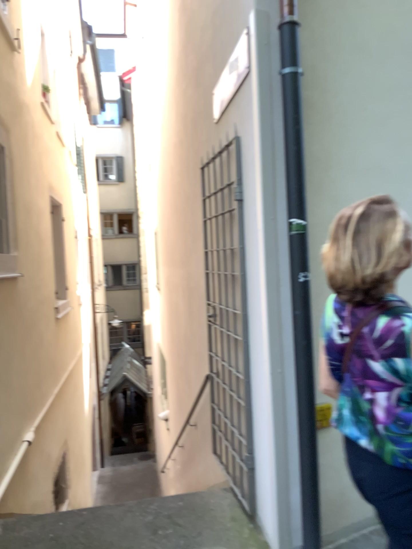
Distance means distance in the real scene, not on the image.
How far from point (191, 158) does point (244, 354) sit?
2186mm

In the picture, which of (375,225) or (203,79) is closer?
(375,225)

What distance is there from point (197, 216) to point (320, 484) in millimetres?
2423

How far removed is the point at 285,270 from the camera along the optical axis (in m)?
2.08

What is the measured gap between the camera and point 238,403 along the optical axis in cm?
271

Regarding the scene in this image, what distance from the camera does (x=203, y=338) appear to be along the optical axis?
4.28 m

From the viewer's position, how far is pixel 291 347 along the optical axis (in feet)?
6.92

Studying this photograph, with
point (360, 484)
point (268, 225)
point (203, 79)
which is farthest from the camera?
point (203, 79)

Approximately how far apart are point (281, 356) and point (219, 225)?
1.14 m

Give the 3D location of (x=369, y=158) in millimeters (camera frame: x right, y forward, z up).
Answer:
(861, 2404, 606)

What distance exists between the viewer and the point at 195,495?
9.14 ft

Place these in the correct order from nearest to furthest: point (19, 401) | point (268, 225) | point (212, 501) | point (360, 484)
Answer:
point (360, 484) → point (268, 225) → point (212, 501) → point (19, 401)

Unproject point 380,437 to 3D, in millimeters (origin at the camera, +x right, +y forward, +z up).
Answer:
(438, 1146, -417)

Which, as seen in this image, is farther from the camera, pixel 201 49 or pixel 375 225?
pixel 201 49

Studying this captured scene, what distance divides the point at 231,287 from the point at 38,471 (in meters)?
3.15

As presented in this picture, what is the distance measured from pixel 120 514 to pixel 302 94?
250 centimetres

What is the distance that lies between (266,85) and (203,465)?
11.7 feet

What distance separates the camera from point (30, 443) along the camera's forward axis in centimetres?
425

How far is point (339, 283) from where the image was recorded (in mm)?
1157

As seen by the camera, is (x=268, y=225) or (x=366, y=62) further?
(x=366, y=62)

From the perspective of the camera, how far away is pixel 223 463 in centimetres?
313

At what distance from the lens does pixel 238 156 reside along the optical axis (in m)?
2.51

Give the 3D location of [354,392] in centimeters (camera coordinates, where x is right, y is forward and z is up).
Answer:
(40, 122, -32)
